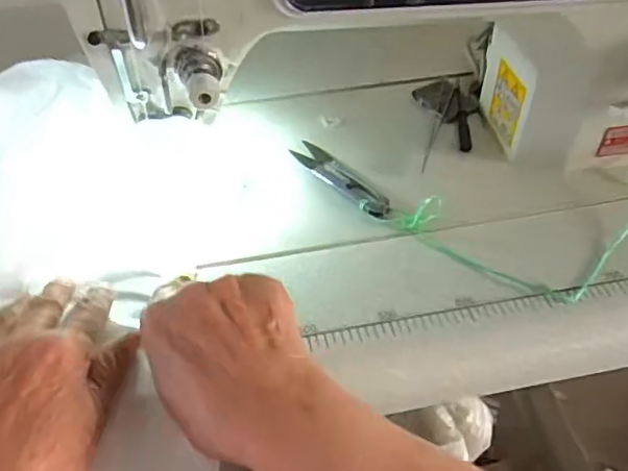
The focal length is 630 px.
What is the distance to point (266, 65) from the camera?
23.24 inches

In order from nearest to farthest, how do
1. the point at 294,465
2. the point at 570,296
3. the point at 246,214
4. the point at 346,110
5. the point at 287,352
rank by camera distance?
the point at 294,465
the point at 287,352
the point at 570,296
the point at 246,214
the point at 346,110

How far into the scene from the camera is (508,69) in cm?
45.4

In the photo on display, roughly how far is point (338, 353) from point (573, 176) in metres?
0.225

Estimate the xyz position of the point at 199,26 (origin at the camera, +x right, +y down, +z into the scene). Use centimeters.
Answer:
(-6.1, -11.2, 33.4)

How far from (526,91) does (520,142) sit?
0.039 m

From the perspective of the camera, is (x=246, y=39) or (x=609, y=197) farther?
(x=609, y=197)

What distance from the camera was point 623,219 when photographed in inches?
16.68

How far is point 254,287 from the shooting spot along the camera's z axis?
319mm

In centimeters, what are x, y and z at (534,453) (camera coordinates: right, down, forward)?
(32.1, 31.8, 91.0)

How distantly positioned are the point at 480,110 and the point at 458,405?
24.3 centimetres

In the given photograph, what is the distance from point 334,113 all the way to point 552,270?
214mm

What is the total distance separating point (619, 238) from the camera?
0.410 m

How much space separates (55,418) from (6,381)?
29 mm

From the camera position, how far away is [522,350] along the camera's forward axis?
0.372 metres

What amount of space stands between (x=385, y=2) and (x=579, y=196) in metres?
0.207

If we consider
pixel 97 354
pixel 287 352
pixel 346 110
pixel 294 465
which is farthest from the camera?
pixel 346 110

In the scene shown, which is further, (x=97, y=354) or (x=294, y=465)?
(x=97, y=354)

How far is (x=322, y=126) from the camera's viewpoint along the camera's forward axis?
0.498 metres

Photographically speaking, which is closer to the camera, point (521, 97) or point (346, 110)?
point (521, 97)

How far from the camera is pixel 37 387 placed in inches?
11.45

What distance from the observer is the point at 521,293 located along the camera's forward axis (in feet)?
1.271

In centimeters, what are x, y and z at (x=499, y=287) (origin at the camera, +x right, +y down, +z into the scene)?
(11.6, 3.2, 39.2)
